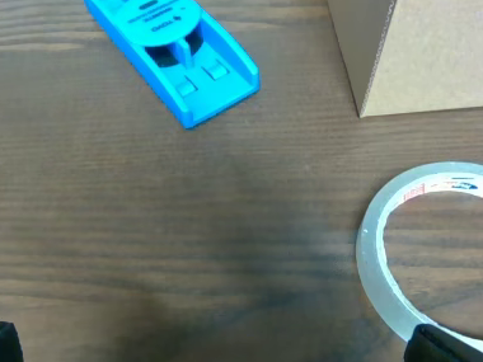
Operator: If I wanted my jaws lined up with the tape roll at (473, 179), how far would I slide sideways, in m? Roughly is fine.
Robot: right 0.13
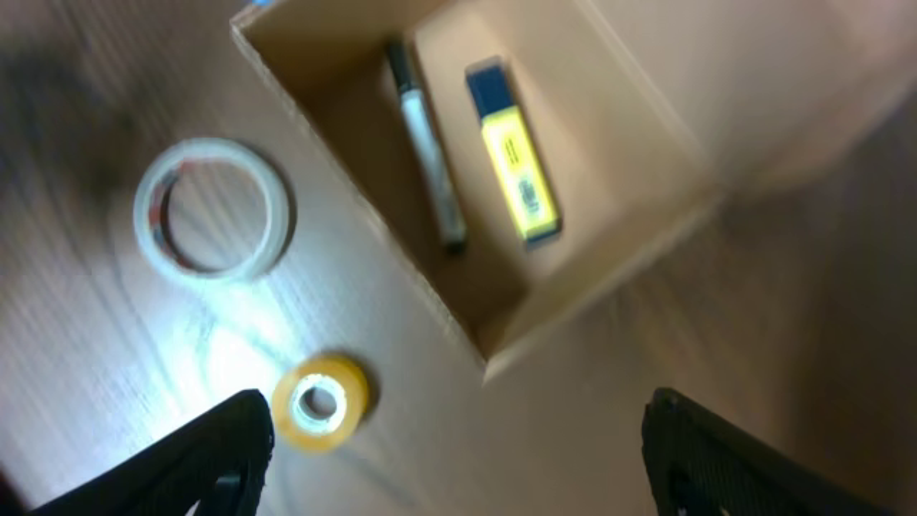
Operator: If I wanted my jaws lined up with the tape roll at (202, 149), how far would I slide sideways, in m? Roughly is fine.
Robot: left 0.16
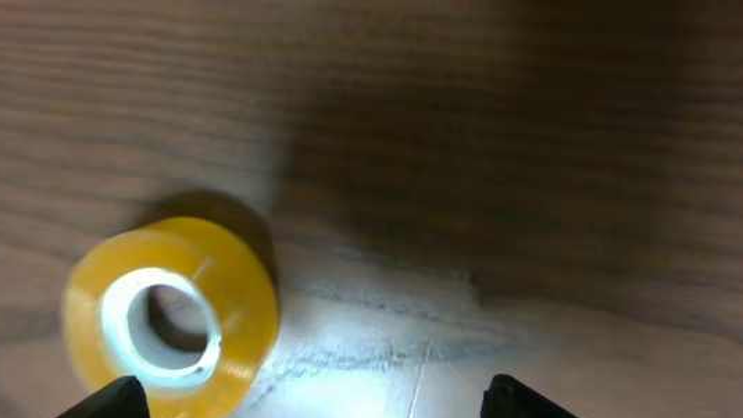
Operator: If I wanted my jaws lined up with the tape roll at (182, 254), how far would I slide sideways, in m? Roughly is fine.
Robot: left 0.03
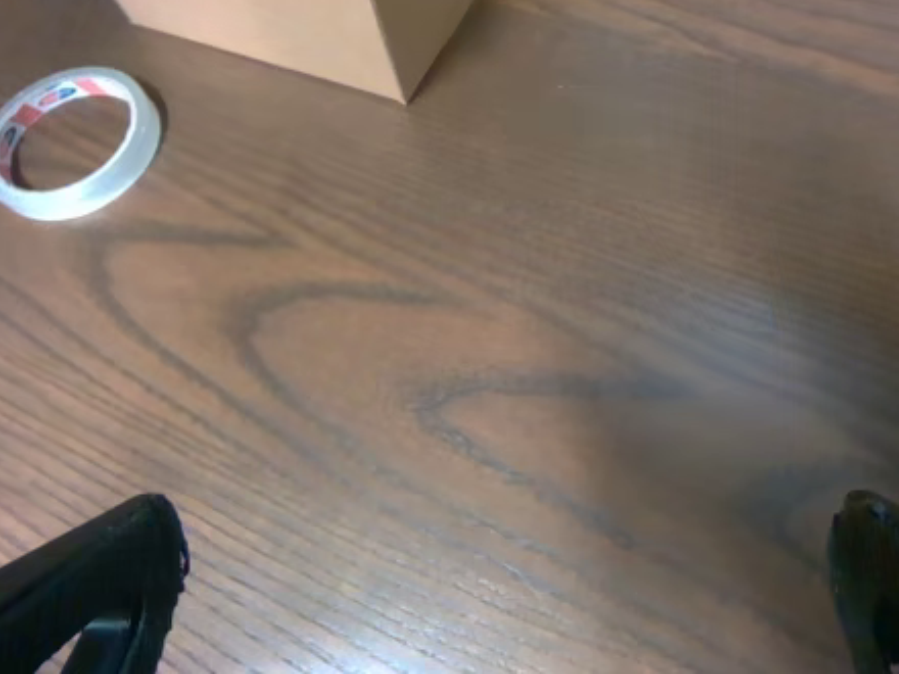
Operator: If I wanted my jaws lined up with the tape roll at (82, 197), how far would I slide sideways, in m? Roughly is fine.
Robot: left 0.21
